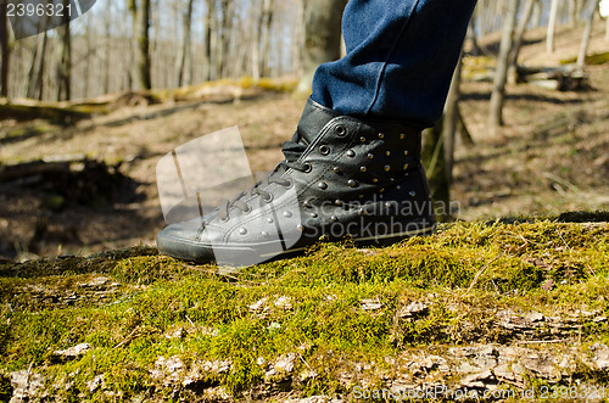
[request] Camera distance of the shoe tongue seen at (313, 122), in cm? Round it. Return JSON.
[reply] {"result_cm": 52}
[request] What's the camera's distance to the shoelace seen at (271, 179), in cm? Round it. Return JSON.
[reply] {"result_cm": 54}
